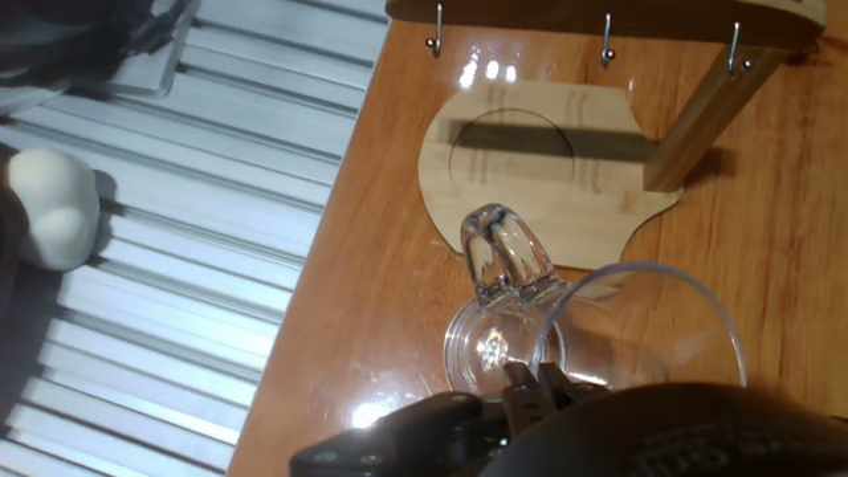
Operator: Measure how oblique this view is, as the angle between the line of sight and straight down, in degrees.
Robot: 18°.
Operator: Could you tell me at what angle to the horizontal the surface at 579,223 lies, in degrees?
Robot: 1°.
